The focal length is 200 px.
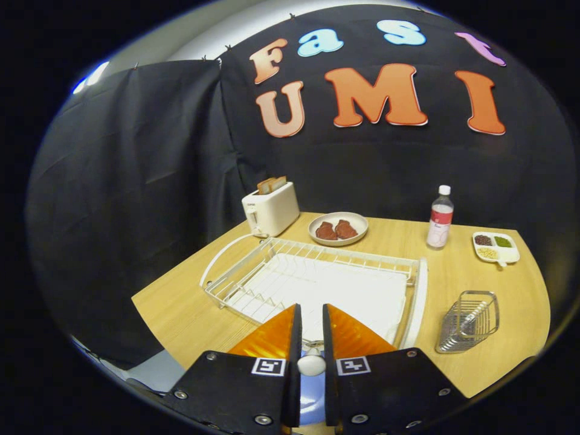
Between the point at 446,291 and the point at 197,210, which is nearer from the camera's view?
the point at 446,291

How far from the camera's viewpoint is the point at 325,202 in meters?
0.85

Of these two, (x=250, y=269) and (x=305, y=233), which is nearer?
(x=250, y=269)

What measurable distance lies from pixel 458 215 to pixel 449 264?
30.5cm

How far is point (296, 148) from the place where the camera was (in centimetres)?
81.8

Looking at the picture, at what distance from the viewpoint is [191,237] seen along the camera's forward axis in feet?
3.12

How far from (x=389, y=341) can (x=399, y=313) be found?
6.7 cm

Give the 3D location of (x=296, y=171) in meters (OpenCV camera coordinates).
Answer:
(0.028, -0.240, 0.872)

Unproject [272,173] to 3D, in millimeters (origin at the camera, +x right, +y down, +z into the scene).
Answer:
(-92, -252, 972)

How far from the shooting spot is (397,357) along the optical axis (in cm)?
5.4

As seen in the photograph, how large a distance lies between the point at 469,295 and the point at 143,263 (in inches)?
47.57

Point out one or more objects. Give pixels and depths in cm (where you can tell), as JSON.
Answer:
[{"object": "plate", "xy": [312, 408]}, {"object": "spoon", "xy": [311, 365], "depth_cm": 6.7}]

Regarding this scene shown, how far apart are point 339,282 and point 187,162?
0.90 m

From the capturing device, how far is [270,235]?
639mm

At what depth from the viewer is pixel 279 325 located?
0.11 meters

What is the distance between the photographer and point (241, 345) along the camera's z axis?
0.273 feet

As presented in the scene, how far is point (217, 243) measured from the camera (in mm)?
694

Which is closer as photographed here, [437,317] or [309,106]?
[437,317]
